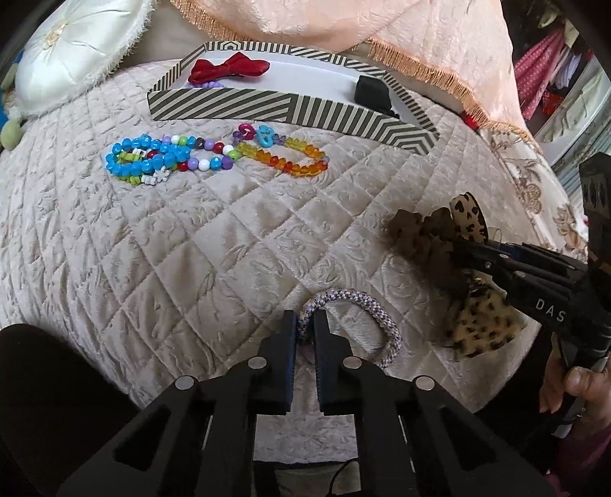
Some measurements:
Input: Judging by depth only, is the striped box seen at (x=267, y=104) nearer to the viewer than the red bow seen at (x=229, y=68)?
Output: Yep
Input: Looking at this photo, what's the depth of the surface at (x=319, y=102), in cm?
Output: Roughly 18.9 cm
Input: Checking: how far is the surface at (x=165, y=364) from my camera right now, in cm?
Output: Roughly 10.6 cm
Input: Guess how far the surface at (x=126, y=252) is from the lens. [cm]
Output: Roughly 11.8 cm
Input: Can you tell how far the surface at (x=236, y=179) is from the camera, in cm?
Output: Roughly 16.4 cm
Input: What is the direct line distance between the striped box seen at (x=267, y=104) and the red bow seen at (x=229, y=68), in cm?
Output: Roughly 12.4 cm
